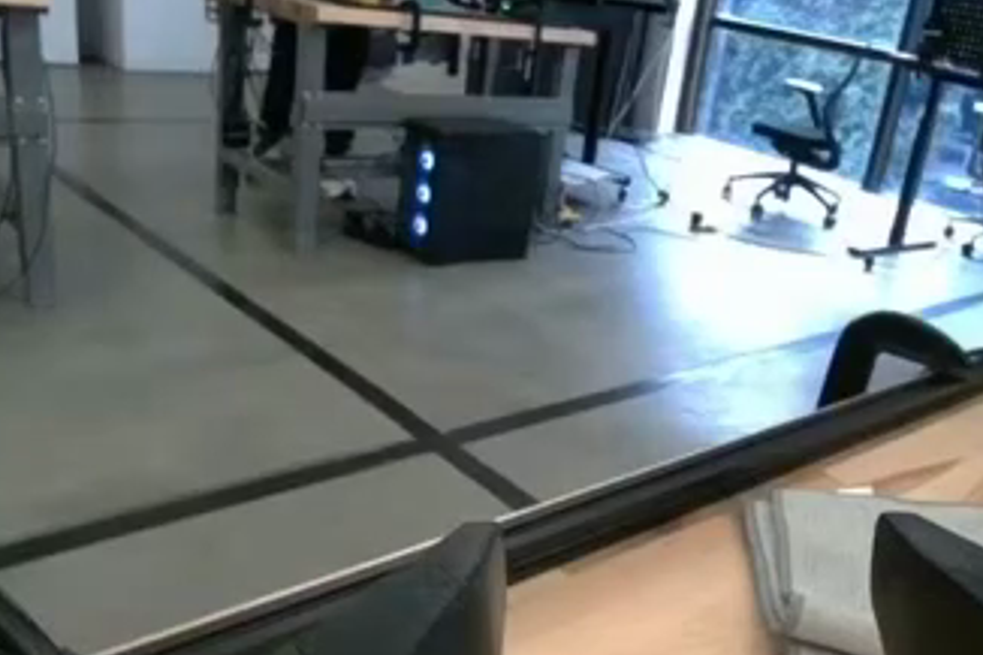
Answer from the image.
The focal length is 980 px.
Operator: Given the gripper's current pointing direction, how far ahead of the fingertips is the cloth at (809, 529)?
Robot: Around 32.4 cm to go.
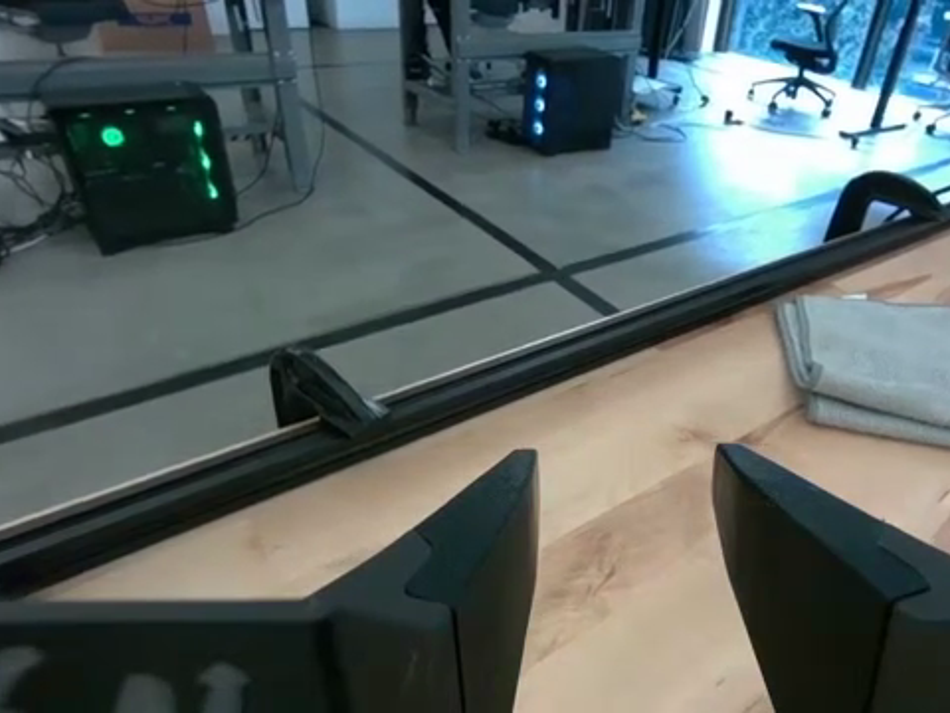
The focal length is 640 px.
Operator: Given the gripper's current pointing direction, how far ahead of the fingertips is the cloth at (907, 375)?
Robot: Around 27.6 cm to go.
